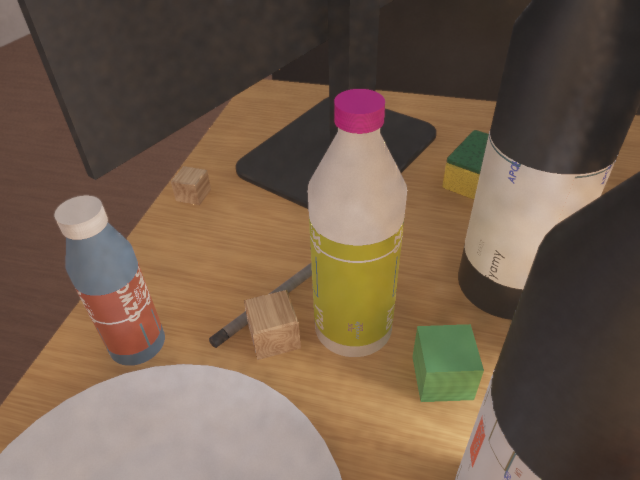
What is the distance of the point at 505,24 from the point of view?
0.788 m

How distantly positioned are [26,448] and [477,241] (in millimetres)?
367

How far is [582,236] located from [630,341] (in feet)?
0.116

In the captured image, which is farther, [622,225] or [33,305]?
[33,305]

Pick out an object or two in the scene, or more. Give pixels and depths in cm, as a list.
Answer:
- block (447,363): 38.0 cm

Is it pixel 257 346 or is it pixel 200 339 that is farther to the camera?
pixel 200 339

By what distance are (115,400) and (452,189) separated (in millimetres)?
395

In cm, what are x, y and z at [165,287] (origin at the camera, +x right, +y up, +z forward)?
(-14.5, -4.5, 49.5)

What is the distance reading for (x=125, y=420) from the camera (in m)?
0.386

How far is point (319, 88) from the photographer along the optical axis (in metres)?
0.771

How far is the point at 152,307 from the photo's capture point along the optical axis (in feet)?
1.383

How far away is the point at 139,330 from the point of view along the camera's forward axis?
411 millimetres

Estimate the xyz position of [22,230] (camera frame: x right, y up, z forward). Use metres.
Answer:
(-0.970, 0.031, 1.723)

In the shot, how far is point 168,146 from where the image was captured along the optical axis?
206.2cm

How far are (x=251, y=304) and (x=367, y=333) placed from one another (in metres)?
0.096

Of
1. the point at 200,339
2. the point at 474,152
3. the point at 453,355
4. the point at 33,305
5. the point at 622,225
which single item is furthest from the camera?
the point at 33,305

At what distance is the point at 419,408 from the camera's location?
0.399 m

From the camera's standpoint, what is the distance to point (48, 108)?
7.566 feet
